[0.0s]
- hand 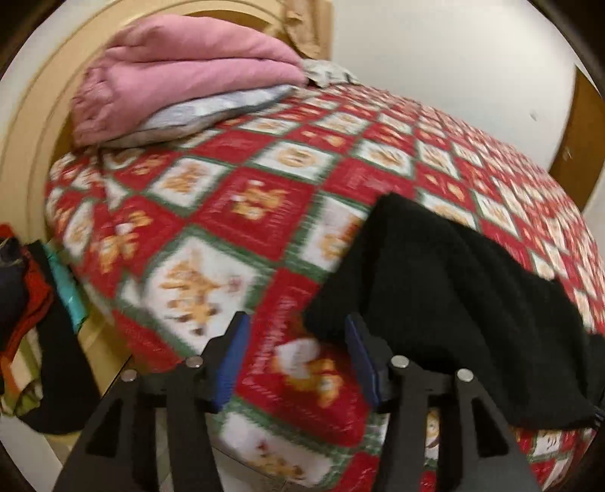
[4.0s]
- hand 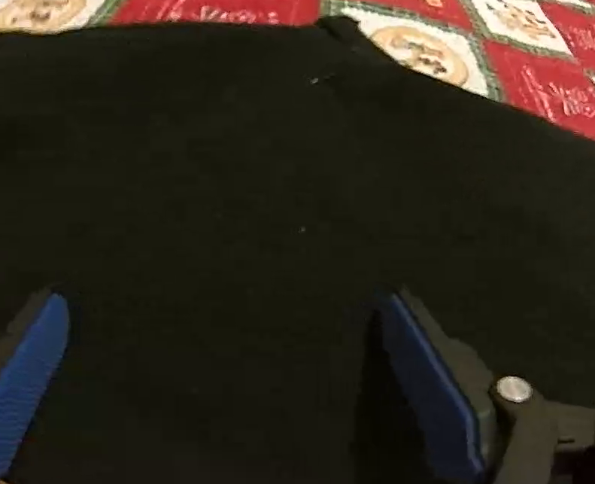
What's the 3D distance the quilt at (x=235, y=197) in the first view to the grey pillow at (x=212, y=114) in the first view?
~21.0 centimetres

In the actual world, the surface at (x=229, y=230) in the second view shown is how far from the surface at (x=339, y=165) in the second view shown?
roughly 3.9 centimetres

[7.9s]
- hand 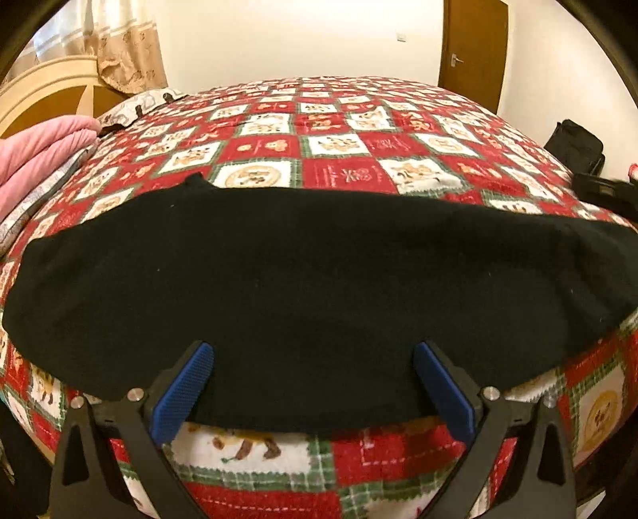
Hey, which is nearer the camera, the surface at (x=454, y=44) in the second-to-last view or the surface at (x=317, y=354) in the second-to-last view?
The surface at (x=317, y=354) in the second-to-last view is nearer.

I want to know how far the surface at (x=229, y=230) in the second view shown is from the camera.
Around 11.9 centimetres.

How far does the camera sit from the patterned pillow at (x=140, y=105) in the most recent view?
I'd say 66.4 centimetres.

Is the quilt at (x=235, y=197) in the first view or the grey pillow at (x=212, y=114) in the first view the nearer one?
The nearer one is the quilt.

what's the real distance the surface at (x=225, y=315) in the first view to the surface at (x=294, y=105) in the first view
It comes to 52.9 centimetres.

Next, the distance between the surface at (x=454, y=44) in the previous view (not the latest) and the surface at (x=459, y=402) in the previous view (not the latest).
Around 20.3 centimetres.

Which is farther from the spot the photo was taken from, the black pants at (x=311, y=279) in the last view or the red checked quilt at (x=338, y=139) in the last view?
The red checked quilt lies farther out.

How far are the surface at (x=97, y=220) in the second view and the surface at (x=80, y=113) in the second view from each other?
The distance is about 4.3 centimetres.

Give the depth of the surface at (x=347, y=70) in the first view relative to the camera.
The depth is 92.6 centimetres.

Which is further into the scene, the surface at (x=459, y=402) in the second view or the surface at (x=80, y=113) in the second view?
The surface at (x=80, y=113) in the second view is the more distant one.

